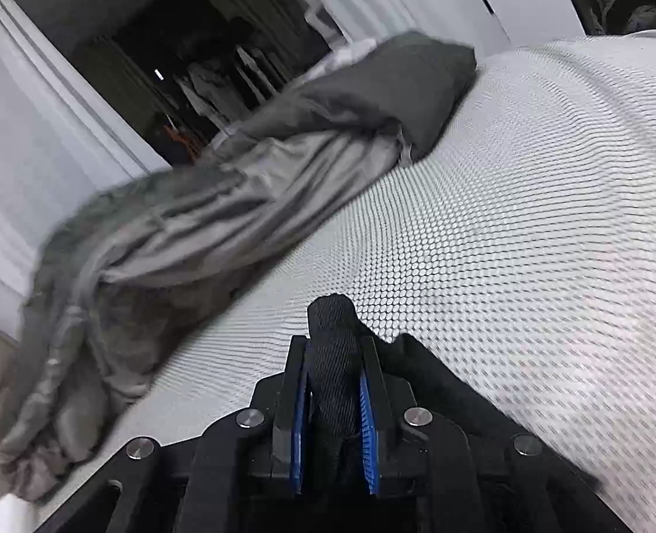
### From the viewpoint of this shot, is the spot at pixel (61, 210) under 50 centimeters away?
No

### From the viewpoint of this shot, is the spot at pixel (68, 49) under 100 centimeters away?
No

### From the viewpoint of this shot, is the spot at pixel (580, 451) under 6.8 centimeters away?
No

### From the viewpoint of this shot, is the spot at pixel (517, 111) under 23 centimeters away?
No

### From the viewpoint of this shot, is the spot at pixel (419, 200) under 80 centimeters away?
Yes

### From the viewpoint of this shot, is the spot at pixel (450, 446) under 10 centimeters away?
Yes

